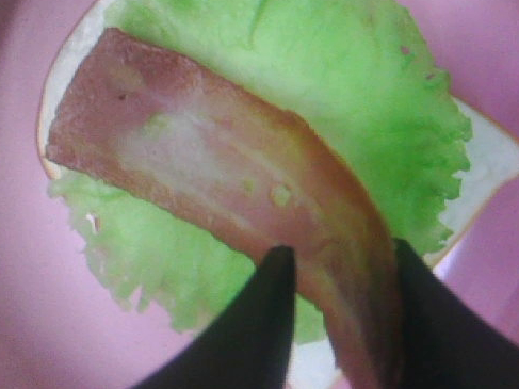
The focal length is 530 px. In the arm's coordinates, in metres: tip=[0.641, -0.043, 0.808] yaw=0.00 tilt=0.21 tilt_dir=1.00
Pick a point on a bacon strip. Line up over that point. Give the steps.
Bacon strip: pixel (157, 126)
Spot straight below the gripper: (330, 282)
Gap right in the image: about -0.041 m
Gap up in the image: about 0.031 m
Image right, in the arm's axes = (cos(yaw), sin(yaw)) = (cos(0.00), sin(0.00)) = (1.000, 0.000)
Image up, in the arm's axes = (-sin(yaw), cos(yaw)) = (0.000, 1.000)
Move = gap right * image right + gap up * image up = -0.041 * (1.000, 0.000) + 0.031 * (0.000, 1.000) = (-0.041, 0.031) m
Target = tip + move = (0.641, -0.043) + (-0.041, 0.031) = (0.600, -0.012) m
Distance to move = sqrt((-0.041)^2 + 0.031^2) = 0.051 m
Lined up to begin with (within 0.02 m)? 0.051 >= 0.02, so no
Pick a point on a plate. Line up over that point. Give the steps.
Plate: pixel (505, 21)
Spot straight below the gripper: (330, 282)
Gap right in the image: about 0.066 m
Gap up in the image: about 0.060 m
Image right, in the arm's axes = (cos(yaw), sin(yaw)) = (cos(0.00), sin(0.00)) = (1.000, 0.000)
Image up, in the arm's axes = (-sin(yaw), cos(yaw)) = (0.000, 1.000)
Move = gap right * image right + gap up * image up = 0.066 * (1.000, 0.000) + 0.060 * (0.000, 1.000) = (0.066, 0.060) m
Target = tip + move = (0.641, -0.043) + (0.066, 0.060) = (0.707, 0.017) m
Distance to move = sqrt(0.066^2 + 0.060^2) = 0.089 m
Lined up to begin with (within 0.02 m)? 0.089 >= 0.02, so no
